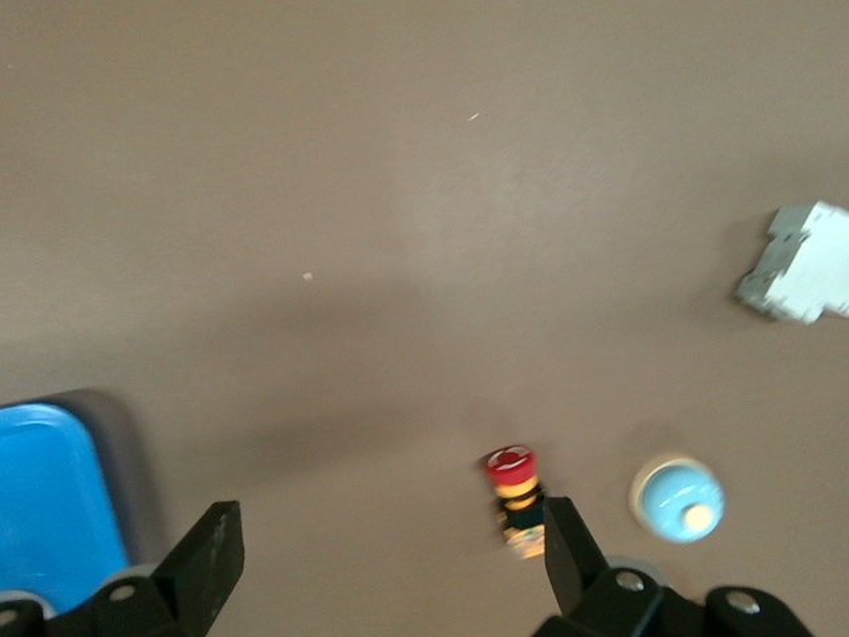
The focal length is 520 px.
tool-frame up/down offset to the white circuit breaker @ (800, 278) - 2.6 inches up.
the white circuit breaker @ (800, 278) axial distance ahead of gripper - 8.0 inches.
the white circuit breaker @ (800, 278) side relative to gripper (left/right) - Right.
